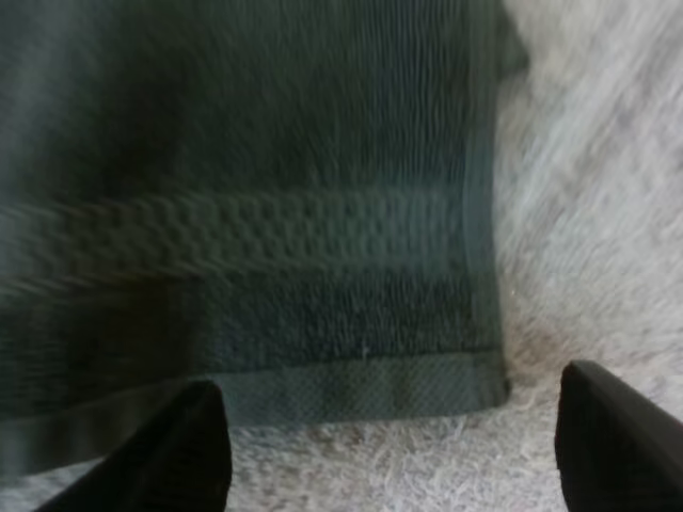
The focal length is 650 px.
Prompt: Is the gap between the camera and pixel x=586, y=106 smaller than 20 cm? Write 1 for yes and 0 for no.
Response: 1

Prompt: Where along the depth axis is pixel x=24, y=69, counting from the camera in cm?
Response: 15.2 cm.

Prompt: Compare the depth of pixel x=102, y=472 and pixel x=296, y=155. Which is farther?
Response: Pixel x=296, y=155.

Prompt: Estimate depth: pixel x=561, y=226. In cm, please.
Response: 15.3 cm.

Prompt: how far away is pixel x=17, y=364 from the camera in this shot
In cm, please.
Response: 16.0 cm.

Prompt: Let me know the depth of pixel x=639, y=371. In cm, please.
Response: 15.5 cm.

